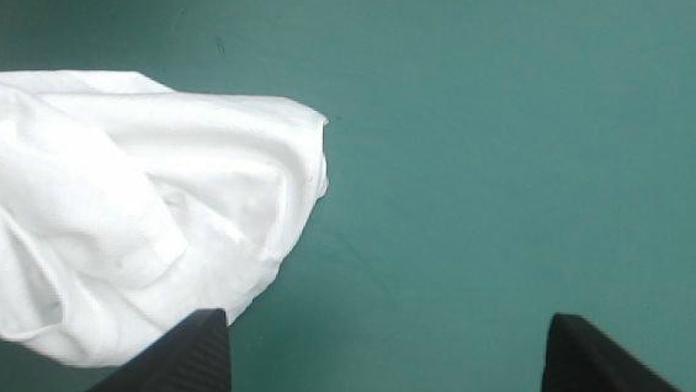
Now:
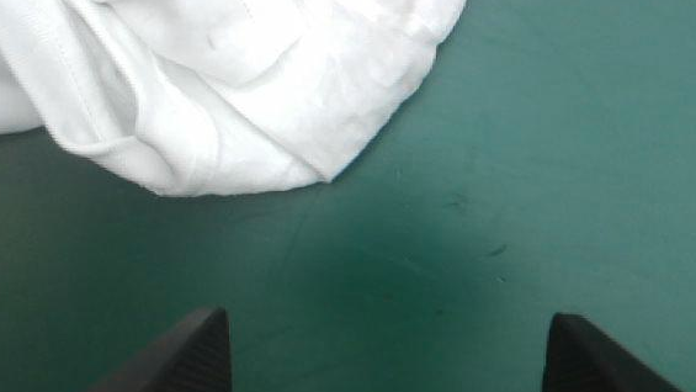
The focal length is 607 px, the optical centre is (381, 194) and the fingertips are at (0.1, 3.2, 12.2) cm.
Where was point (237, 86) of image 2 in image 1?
[136, 290]
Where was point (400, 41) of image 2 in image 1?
[253, 266]
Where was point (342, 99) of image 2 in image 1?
[211, 299]
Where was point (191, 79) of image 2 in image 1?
[103, 288]
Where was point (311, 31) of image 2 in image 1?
[192, 248]
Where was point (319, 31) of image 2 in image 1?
[198, 252]
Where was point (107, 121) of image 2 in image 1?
[33, 315]
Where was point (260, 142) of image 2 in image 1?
[150, 329]
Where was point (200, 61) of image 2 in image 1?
[110, 276]
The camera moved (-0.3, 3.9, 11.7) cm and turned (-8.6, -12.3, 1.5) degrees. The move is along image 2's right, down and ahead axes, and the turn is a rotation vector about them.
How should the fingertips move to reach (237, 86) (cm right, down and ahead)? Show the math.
In image 1: (136, 290)
Lens distortion: small
With the camera's turn undone = (136, 290) rotated by (8.6, 12.3, -1.5) degrees = (281, 199)
Shift in y = 199 - 86 = 113 px
Pixels from centre = 199 - 194 = 5 px
Depth = (focal length * move down - pixels from centre * move ahead) / shift = (607 * 3.9 - 5 * 11.7) / 113 = (2367.3 - 58.5) / 113 = 2308.8 / 113 = 20.4 cm
Right of the camera = (x - centre x) * depth / focal length = (237 - 381) * 20.4 / 607 = -4.8 cm
Down from the camera = (y - centre y) * depth / focal length = (86 - 194) * 20.4 / 607 = -3.6 cm
Offset = (right, down, depth) - fingertips = (-4.8, -3.6, 20.4) - (0.1, 3.2, 12.2) = (-4.9, -6.8, 8.2) cm
Is that point where the fingertips would close? no
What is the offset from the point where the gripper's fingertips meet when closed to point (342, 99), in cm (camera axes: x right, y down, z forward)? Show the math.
In image 1: (211, 299)
Lens distortion: small
With the camera's turn undone = (211, 299) rotated by (8.6, 12.3, -1.5) degrees = (349, 207)
Shift in y = 207 - 99 = 108 px
Pixels from centre = 207 - 194 = 13 px
Depth = (focal length * move down - pixels from centre * move ahead) / shift = (607 * 3.9 - 13 * 11.7) / 108 = (2367.3 - 152.1) / 108 = 2215.2 / 108 = 20.5 cm
Right of the camera = (x - centre x) * depth / focal length = (342 - 381) * 20.5 / 607 = -1.3 cm
Down from the camera = (y - centre y) * depth / focal length = (99 - 194) * 20.5 / 607 = -3.2 cm
Offset = (right, down, depth) - fingertips = (-1.3, -3.2, 20.5) - (0.1, 3.2, 12.2) = (-1.4, -6.4, 8.3) cm
Is that point where the fingertips would close? no
